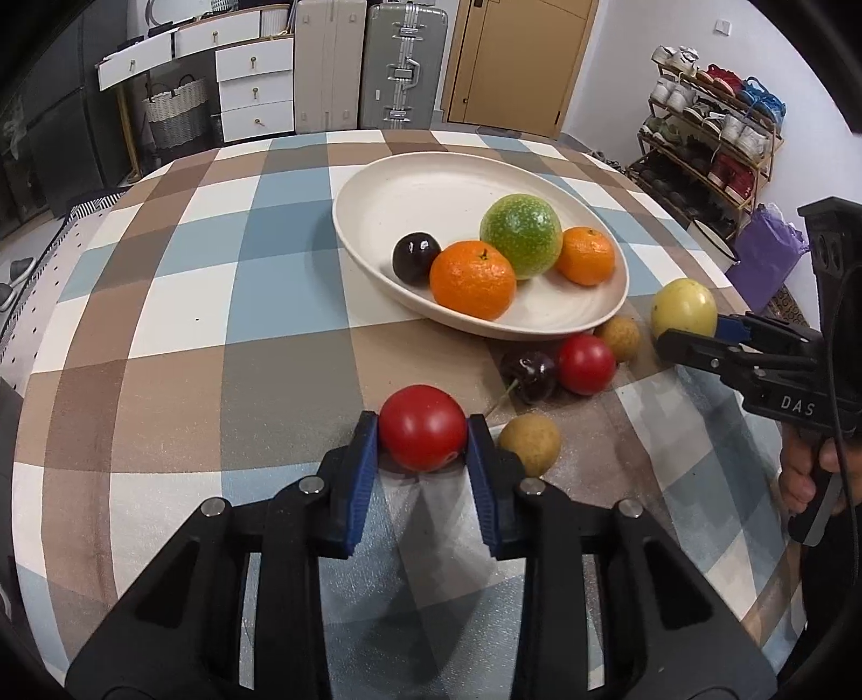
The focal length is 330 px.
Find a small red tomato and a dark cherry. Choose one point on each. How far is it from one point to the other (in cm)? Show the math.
Small red tomato: at (422, 426), depth ≈ 10.9 cm
Dark cherry: at (528, 375), depth ≈ 13.8 cm
Gap across the image ≈ 4.8 cm
Depth gap = 13.8 − 10.9 = 2.9 cm
Straight-line distance = √(gap across the image² + depth gap²) = √(4.8² + 2.9²) = 5.6 cm
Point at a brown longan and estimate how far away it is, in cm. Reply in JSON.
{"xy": [530, 443], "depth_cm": 11.4}
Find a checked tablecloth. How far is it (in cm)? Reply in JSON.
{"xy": [215, 322], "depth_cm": 15.6}
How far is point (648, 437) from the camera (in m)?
0.145
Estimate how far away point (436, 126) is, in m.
1.984
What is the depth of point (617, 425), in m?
0.148
